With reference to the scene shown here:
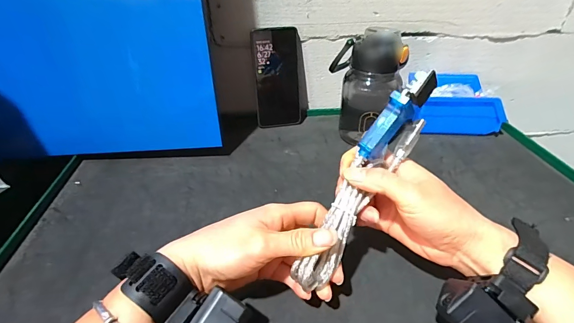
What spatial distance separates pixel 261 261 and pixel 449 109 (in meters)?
0.431

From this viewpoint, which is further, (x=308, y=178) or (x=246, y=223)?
(x=308, y=178)

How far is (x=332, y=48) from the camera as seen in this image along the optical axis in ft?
1.898

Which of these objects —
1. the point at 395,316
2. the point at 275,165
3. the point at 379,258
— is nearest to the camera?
the point at 395,316

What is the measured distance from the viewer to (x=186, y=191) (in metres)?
0.452

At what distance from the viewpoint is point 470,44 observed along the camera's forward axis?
598 millimetres

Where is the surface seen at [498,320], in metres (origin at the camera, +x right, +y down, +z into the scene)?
(0.149, 0.113, 0.239)

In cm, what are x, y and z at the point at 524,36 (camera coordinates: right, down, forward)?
(41.7, -22.0, 59.6)

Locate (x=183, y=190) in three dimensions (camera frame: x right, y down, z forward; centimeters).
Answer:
(-13.8, 3.9, 45.4)

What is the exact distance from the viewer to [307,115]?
629 mm

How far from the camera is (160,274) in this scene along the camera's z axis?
24.3cm

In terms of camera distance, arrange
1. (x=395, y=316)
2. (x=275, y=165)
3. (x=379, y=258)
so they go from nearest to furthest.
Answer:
(x=395, y=316), (x=379, y=258), (x=275, y=165)

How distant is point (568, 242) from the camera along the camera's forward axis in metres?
0.372

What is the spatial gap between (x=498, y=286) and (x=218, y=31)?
50.2 cm

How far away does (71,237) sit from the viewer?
0.387 meters

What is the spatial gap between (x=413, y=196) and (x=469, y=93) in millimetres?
380

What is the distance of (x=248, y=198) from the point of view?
0.438 m

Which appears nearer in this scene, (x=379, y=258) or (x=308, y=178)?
(x=379, y=258)

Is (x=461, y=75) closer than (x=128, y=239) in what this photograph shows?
No

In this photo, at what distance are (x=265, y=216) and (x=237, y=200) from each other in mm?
166

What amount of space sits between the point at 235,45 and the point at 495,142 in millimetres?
451

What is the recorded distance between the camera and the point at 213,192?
45.1 centimetres

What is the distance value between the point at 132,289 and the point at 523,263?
0.939 feet
